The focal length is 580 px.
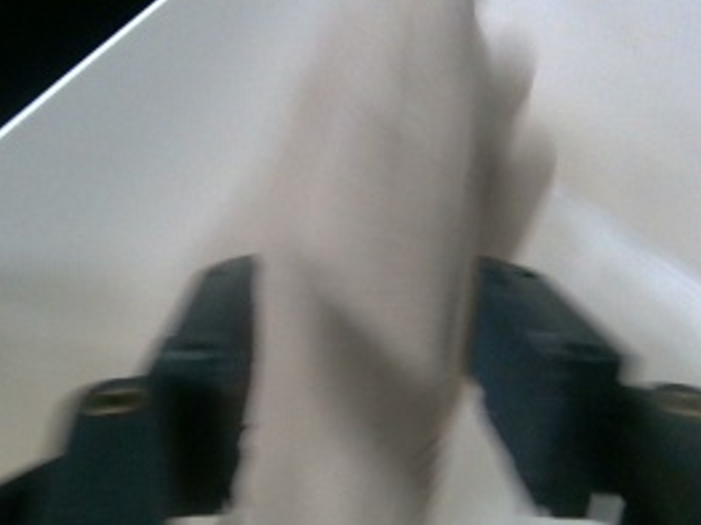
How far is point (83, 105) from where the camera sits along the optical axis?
0.171m

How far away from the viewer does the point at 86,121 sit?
6.88 inches

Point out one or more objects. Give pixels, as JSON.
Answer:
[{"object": "glove", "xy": [371, 267]}]

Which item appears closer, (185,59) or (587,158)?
(185,59)

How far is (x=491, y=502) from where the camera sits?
20.3cm

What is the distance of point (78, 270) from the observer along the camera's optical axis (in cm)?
19.9

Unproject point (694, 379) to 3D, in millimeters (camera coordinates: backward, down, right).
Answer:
(-208, 41, 119)

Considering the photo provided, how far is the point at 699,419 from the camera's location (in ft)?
0.229

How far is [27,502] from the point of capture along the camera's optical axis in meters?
0.057

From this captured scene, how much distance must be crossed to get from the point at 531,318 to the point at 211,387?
0.148ft

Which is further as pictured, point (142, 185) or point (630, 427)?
point (142, 185)

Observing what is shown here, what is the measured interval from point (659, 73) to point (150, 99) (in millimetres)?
154

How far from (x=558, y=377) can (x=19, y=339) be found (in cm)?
18.6

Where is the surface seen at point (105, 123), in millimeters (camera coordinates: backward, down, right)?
(-179, -44, -78)

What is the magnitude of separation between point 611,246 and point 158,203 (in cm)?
17.5

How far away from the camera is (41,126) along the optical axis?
16.6cm

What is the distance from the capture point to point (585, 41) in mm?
189

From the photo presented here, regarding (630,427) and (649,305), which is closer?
(630,427)
